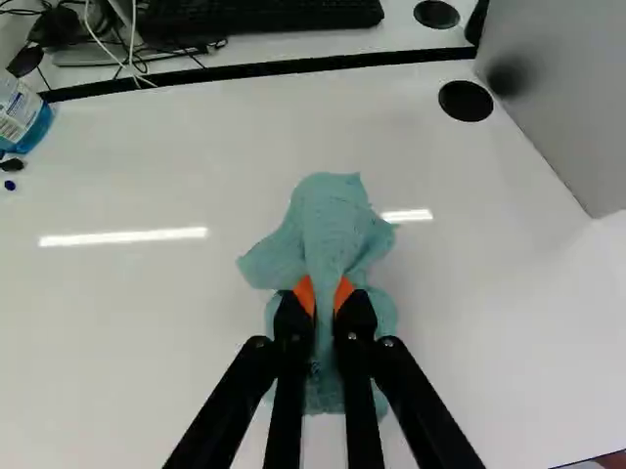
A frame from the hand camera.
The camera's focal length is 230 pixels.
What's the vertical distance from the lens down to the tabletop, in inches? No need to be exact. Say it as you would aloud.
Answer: Eleven inches.
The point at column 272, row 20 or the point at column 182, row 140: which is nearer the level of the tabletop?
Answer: The point at column 182, row 140.
